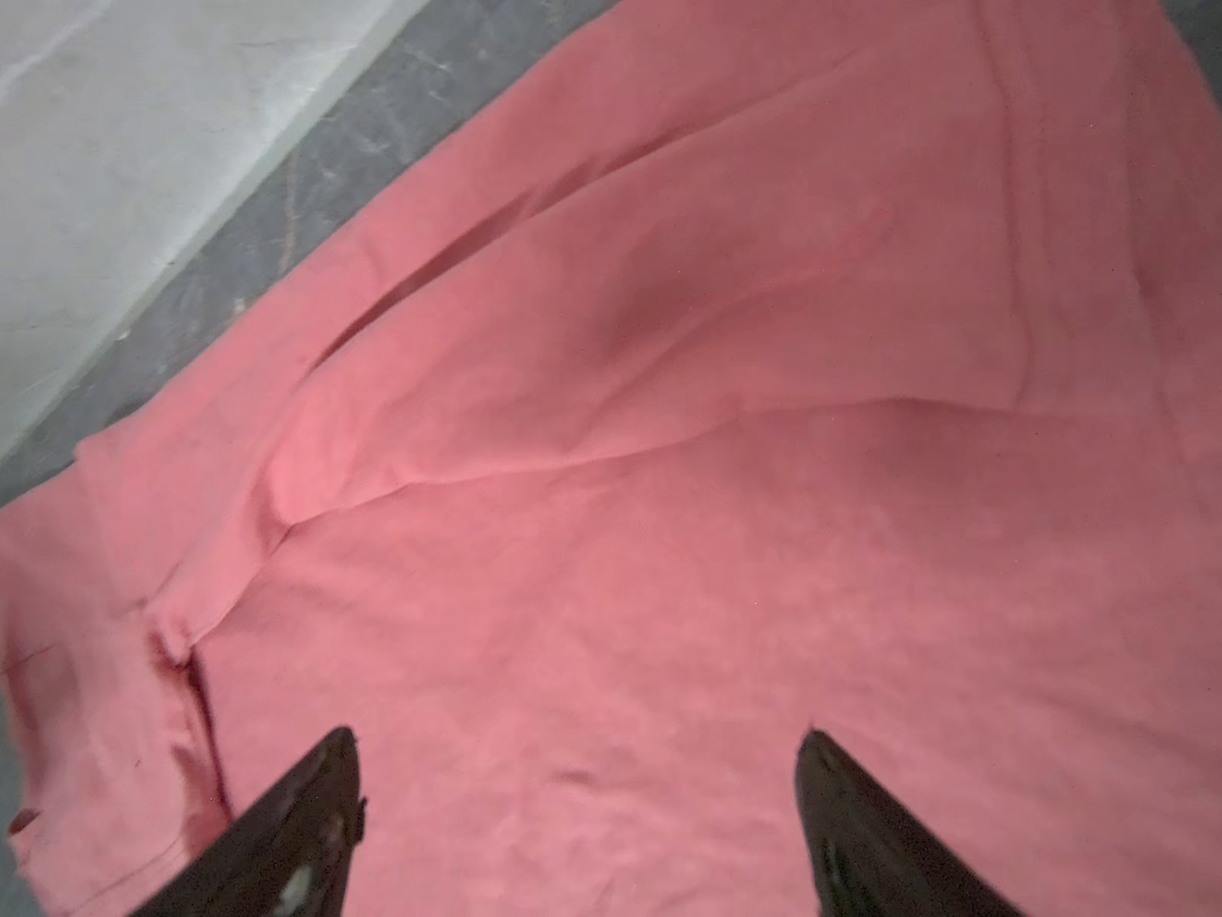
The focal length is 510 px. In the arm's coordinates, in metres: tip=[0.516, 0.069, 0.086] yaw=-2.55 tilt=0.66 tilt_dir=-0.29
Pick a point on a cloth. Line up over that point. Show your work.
Cloth: at (807, 387)
Spot straight below the gripper: (677, 638)
Error right in the picture ≈ 0.037 m
Error up in the picture ≈ 0.070 m
Picture right, in the arm's axes = (cos(yaw), sin(yaw)) = (cos(-2.55), sin(-2.55)) = (-0.830, -0.558)
Picture up, in the arm's axes = (-sin(yaw), cos(yaw)) = (0.558, -0.830)
Move = error right × picture right + error up × picture up = 0.037 × (-0.830, -0.558) + 0.070 × (0.558, -0.830) = (0.008, -0.079) m
Target = tip + move = (0.516, 0.069) + (0.008, -0.079) = (0.524, -0.010) m
Distance to move = √(0.008² + (-0.079)²) = 0.079 m
Lined up to begin with (within 0.02 m)? 0.079 ≥ 0.02, so no
